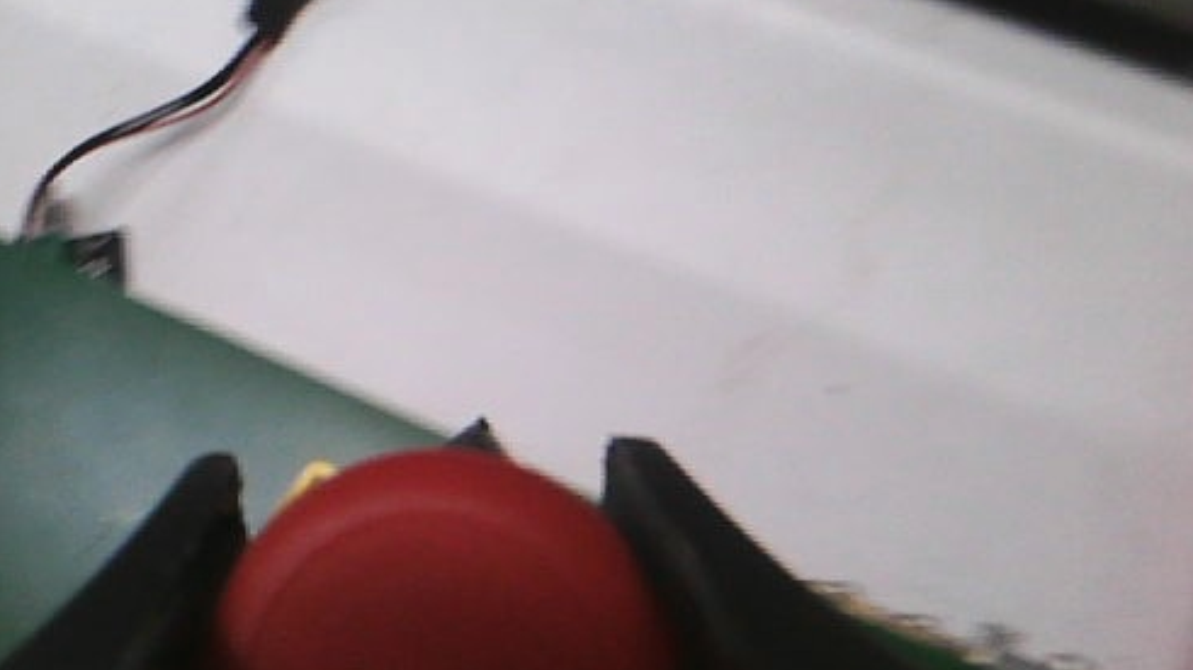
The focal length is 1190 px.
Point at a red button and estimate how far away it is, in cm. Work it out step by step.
Pixel: (448, 644)
Opposite edges: (217, 637), (664, 637)
Size in the image = 664 - 217 = 447 px
True size ≈ 3.3 cm
Distance = focal length × true size / size in the image = 1190 × 3.3 / 447 = 8.8 cm
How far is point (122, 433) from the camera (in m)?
0.262
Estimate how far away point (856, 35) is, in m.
0.344
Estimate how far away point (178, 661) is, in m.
0.087
